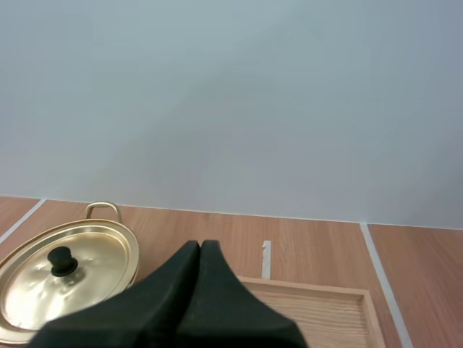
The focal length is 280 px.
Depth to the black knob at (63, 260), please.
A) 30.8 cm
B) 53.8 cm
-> A
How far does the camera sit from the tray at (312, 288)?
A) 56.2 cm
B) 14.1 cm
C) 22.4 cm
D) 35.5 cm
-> D
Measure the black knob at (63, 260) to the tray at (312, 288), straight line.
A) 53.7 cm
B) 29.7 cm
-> B
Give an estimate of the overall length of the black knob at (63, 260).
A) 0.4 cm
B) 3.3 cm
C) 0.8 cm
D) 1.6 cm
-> B
